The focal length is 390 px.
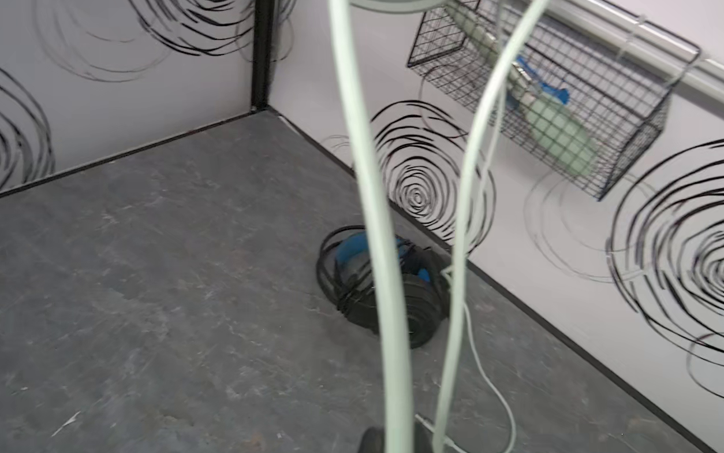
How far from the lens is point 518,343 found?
613mm

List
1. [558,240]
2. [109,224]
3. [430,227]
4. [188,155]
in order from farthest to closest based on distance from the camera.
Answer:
[430,227], [188,155], [558,240], [109,224]

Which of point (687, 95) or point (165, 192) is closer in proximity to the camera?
point (687, 95)

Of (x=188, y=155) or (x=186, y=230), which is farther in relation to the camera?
(x=188, y=155)

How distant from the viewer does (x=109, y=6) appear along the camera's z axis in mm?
605

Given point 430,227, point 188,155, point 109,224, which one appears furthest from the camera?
point 430,227

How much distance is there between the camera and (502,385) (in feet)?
1.827

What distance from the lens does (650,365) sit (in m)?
0.602

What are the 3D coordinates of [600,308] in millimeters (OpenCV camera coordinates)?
(402, 129, 622)

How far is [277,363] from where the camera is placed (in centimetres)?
50.7

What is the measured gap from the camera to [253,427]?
0.452m

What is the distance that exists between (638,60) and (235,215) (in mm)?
600

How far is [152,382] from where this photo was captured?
0.460 metres

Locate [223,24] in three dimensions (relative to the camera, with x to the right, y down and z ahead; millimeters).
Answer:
(-261, -363, 762)

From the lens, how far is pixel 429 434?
19.11 inches

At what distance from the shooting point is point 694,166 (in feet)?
1.537

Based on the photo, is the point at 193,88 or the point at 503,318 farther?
the point at 193,88

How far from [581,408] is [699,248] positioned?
0.273m

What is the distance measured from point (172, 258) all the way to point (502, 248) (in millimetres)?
542

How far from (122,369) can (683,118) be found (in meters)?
0.731

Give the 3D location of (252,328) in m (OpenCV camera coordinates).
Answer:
(-0.143, 0.127, 0.531)

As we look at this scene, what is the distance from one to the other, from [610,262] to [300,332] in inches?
19.19

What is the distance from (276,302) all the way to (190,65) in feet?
1.557
